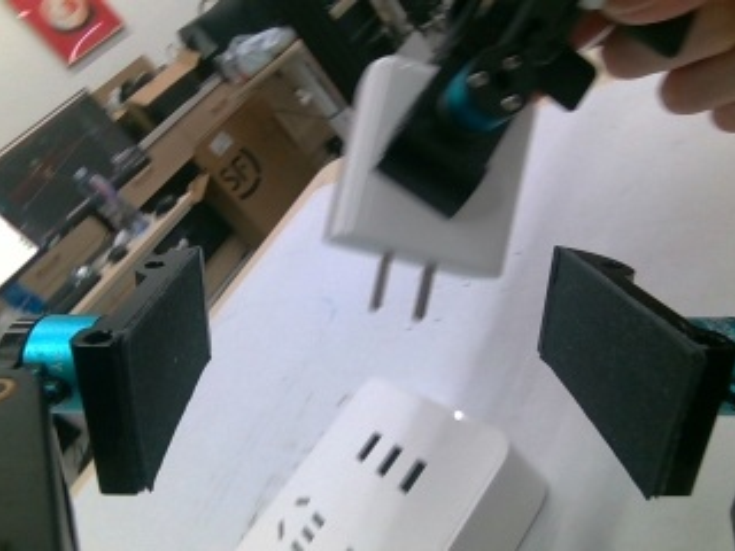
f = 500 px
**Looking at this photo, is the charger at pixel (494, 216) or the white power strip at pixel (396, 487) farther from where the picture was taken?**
white power strip

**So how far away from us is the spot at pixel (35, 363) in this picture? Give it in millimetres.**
72

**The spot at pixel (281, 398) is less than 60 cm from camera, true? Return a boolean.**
True

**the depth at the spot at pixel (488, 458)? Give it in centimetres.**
17.0

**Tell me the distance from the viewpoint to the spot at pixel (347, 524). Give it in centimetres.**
18.3

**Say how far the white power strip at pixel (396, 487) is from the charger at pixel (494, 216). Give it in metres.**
0.108

